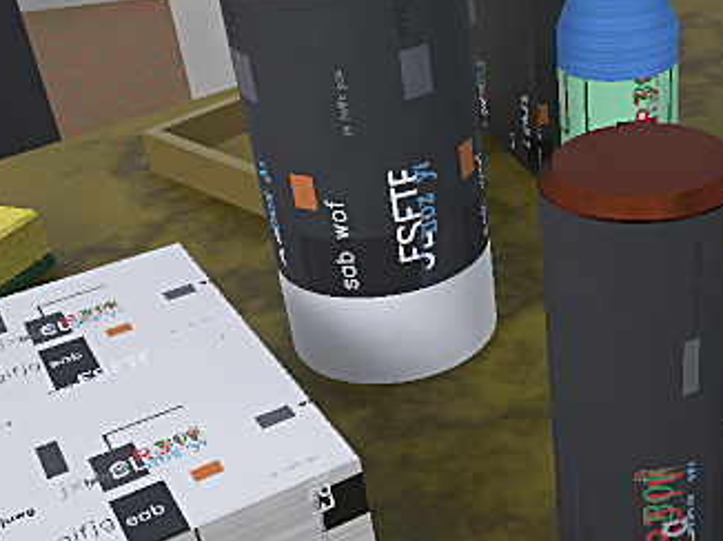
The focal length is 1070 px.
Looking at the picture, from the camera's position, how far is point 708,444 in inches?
10.90

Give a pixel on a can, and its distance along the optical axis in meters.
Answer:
[644,351], 0.259 meters

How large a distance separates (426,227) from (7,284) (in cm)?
23.6

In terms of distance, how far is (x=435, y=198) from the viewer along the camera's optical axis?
1.297ft

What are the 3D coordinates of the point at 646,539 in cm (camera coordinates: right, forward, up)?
(8.0, 28.9, -7.6)

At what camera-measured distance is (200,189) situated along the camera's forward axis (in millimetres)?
619

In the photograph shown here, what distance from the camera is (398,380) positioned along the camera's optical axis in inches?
16.79

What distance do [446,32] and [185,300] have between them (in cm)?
12.8

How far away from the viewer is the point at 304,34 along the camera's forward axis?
1.188ft

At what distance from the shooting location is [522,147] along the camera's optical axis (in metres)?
0.583

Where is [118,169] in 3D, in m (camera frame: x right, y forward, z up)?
(-0.141, 0.662, 0.058)

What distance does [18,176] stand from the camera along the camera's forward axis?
67.2 centimetres

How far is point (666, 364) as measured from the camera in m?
0.260
